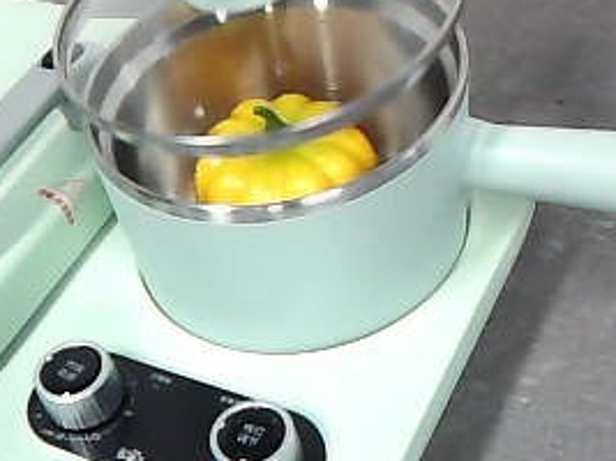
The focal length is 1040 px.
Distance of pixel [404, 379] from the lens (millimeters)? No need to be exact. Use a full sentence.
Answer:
From where the picture was taken, pixel [404, 379] is about 420 mm away.
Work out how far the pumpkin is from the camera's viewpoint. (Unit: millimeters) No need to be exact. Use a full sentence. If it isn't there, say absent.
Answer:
The pumpkin sits 395 mm from the camera.
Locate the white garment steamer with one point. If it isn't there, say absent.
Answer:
absent
